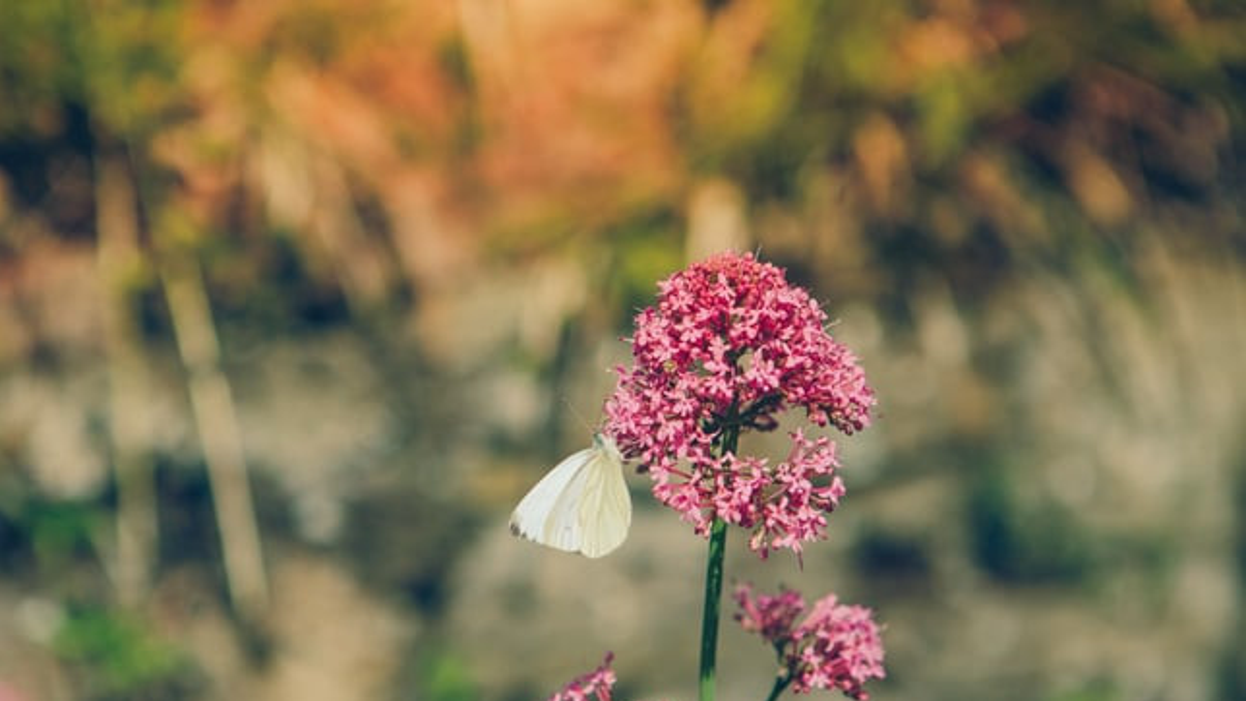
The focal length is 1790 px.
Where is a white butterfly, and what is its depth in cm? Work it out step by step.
Location: (579, 504)
Opposite edges: (531, 539), (620, 469)
Size in the image = √((620 − 531)² + (539 − 469)²) = 113 px
Actual size ≈ 3.0 cm
Depth = focal length × actual size / size in the image = 1790 × 3.0 / 113 = 47.5 cm
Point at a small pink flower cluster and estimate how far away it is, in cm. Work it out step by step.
Location: (738, 386)
Opposite edges: (703, 262), (776, 545)
Size in the image = √((776 − 703)² + (545 − 262)²) = 292 px
Actual size ≈ 7.3 cm
Depth = focal length × actual size / size in the image = 1790 × 7.3 / 292 = 44.8 cm
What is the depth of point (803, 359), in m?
0.448
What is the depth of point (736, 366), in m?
0.450
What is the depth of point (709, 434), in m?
0.443
